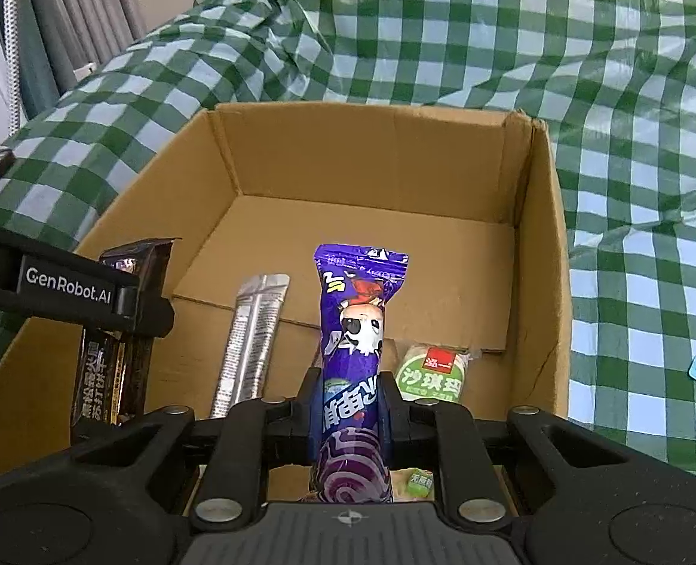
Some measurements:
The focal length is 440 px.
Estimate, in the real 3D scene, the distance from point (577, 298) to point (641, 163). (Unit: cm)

20.4 centimetres

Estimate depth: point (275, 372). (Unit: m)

0.296 metres

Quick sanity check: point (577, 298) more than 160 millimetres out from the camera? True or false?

true

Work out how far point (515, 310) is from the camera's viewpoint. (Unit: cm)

29.3 centimetres

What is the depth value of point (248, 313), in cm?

31.7 centimetres

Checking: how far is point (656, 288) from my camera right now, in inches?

12.6 inches

